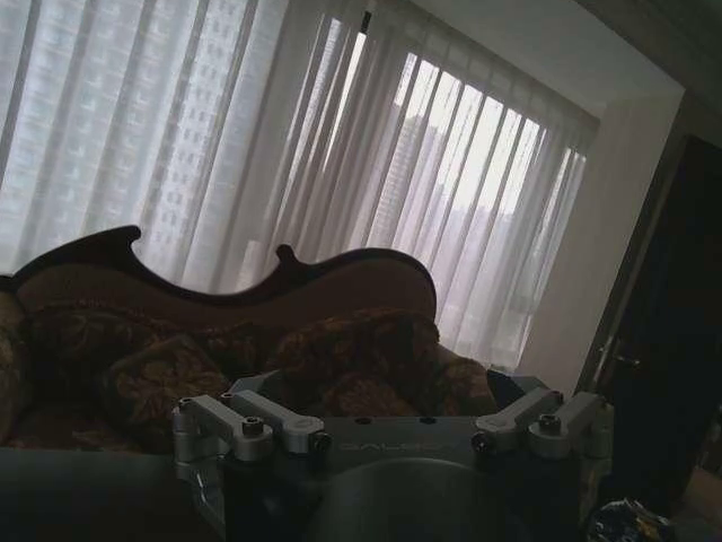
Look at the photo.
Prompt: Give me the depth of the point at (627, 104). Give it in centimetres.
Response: 239

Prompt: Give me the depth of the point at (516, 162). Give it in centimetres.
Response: 294

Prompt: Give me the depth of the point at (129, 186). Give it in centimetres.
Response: 202

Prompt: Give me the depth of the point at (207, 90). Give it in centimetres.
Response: 207

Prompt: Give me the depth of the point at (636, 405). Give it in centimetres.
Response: 222

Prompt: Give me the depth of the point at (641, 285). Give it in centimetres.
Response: 211

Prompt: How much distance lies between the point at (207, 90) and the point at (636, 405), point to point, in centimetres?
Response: 260

